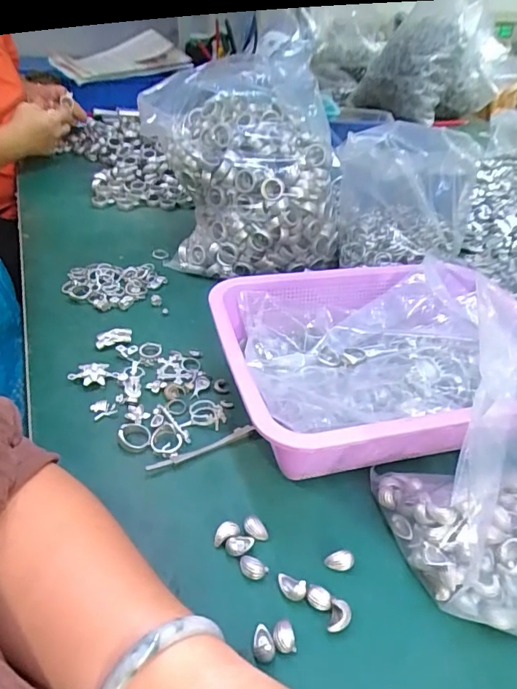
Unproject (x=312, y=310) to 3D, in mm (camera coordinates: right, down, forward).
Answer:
(55, -34, 498)

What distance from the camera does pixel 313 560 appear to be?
1.129 feet

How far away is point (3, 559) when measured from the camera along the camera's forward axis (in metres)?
0.26

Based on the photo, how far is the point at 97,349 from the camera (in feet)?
1.65

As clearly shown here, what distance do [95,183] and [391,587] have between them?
72.5cm

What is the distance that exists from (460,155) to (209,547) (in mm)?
516

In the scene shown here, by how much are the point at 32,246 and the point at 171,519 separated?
0.47 metres

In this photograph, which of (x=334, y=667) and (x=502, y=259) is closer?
(x=334, y=667)

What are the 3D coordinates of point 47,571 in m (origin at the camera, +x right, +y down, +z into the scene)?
(-0.109, 0.117, 0.254)

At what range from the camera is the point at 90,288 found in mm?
585

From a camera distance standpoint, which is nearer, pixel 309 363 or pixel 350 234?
pixel 309 363

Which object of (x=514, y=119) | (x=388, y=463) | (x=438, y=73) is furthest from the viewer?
(x=438, y=73)

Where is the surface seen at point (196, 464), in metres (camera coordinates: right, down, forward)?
(-0.050, 0.098, 0.403)

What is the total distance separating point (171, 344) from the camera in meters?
0.52

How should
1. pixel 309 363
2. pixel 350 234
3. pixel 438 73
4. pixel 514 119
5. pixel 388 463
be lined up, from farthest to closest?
pixel 438 73, pixel 514 119, pixel 350 234, pixel 309 363, pixel 388 463

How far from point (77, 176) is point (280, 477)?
0.68 metres

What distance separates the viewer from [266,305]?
0.48 meters

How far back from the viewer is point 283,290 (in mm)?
490

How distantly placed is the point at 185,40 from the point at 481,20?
85.5cm

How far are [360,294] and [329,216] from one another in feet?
0.45

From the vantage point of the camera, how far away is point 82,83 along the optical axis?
1.02m

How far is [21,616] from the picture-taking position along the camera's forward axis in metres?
0.24
